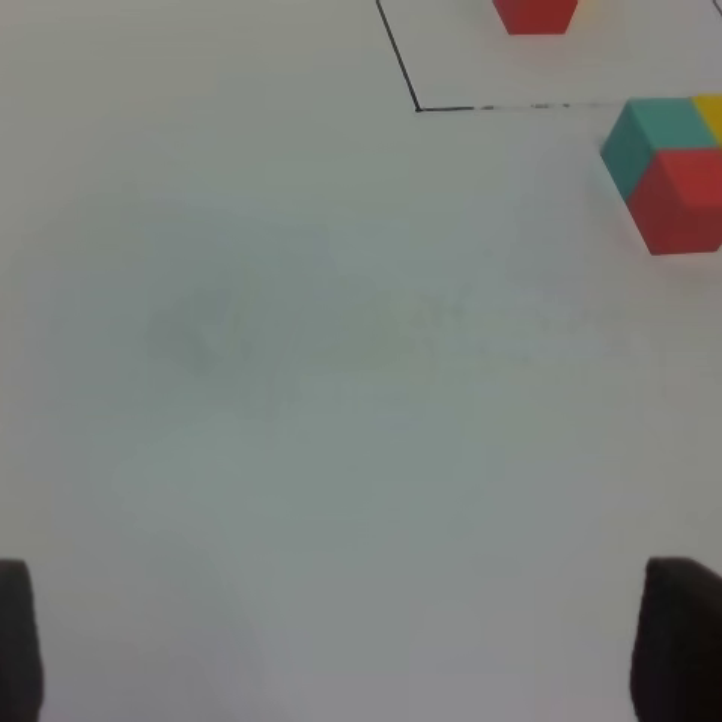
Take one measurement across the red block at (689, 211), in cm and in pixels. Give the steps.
Real size: about 4.9 cm
Opposite edges: (689, 149), (689, 251)
Apparent size = 251 - 149 = 102 px
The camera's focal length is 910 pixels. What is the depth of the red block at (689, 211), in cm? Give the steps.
Depth = focal length * real size / apparent size = 910 * 4.9 / 102 = 43.7 cm
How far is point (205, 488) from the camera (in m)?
0.348
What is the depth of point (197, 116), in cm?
46.4
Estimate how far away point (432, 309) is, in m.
0.414
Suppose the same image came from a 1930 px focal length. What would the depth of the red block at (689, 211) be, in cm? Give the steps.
Depth = focal length * real size / apparent size = 1930 * 4.9 / 102 = 92.7 cm
